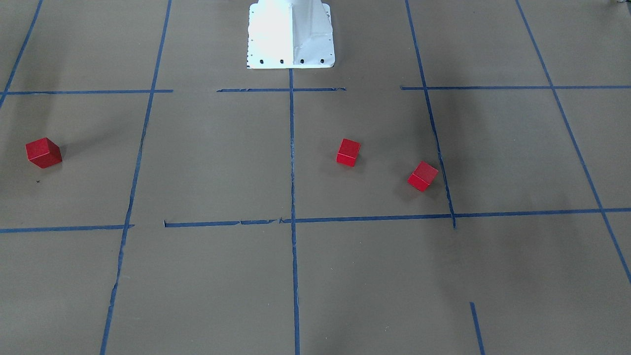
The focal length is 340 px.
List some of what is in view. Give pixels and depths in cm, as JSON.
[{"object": "red block", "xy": [348, 153], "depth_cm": 86.2}, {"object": "white central pedestal column", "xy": [282, 33], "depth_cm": 100.2}]
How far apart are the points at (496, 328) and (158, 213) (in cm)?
82.3
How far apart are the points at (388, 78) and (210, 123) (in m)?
0.539
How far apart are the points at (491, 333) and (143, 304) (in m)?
0.767
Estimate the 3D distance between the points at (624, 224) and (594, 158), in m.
0.193
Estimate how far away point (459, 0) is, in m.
1.185
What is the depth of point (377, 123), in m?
0.964
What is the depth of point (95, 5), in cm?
109.8
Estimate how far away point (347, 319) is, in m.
0.748
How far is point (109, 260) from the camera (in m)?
0.780
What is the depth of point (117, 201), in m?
0.840
